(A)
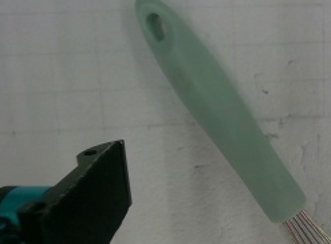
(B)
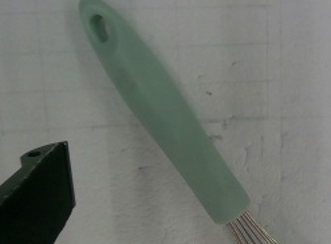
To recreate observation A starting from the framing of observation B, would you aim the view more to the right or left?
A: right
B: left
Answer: B: left
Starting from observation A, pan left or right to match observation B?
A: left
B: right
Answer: B: right
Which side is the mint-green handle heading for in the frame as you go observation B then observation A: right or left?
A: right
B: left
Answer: A: right
